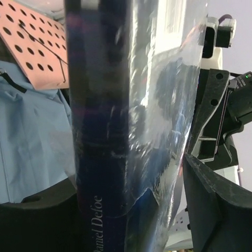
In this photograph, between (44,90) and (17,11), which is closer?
(44,90)

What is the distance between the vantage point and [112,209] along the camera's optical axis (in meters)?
0.069

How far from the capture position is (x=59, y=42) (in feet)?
2.465

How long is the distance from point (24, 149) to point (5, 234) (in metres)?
0.404

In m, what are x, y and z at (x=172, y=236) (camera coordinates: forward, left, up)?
(0.565, -0.119, -0.282)

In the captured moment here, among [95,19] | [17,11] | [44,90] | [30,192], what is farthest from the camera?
[17,11]

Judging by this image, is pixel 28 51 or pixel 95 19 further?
pixel 28 51

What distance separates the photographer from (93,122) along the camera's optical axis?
0.196 feet

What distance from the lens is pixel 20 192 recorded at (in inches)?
15.84

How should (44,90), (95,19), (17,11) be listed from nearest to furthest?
(95,19)
(44,90)
(17,11)

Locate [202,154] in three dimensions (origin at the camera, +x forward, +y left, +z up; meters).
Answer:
(0.243, -0.085, -0.032)

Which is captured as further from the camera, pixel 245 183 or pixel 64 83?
pixel 245 183

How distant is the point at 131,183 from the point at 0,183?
0.380 meters

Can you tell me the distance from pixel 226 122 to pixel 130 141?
12.64 inches

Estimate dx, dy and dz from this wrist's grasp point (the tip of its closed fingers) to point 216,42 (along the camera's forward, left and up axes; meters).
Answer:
(0.110, -0.093, 0.118)

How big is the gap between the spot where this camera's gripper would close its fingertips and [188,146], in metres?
0.058

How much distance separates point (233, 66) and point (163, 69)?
31.82 inches

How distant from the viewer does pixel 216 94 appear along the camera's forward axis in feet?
0.756

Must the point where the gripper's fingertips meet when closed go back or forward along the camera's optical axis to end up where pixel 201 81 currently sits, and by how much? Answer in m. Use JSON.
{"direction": "forward", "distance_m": 0.103}

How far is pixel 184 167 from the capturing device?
0.132 m

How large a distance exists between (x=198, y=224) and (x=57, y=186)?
0.061m

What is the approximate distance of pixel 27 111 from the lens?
422mm

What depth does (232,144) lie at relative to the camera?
35.5 cm

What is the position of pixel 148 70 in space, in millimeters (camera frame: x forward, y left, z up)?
(64, -6, 16)

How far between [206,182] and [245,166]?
2.811 feet

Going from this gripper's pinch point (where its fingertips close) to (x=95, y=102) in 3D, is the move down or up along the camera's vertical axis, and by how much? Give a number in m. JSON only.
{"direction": "up", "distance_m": 0.025}

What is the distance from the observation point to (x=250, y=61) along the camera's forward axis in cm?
75.0
